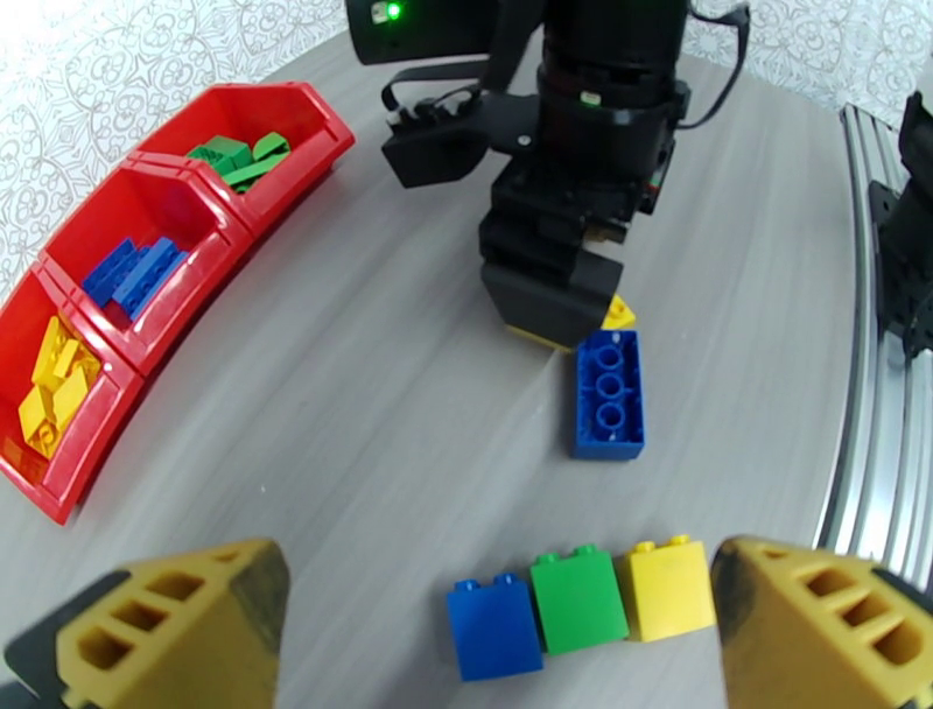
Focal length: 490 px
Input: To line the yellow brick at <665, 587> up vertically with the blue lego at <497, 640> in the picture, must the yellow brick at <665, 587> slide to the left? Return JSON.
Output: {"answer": "yes"}
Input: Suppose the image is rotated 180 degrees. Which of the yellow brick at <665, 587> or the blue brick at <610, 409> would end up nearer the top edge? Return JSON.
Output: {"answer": "the yellow brick"}
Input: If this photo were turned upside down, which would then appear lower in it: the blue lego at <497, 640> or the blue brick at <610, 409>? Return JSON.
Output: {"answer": "the blue brick"}
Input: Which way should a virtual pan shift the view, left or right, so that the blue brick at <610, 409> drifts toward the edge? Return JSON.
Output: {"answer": "left"}
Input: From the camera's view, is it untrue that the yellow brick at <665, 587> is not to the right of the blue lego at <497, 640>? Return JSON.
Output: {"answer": "yes"}
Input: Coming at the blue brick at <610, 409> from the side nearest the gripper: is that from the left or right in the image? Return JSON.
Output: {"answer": "left"}
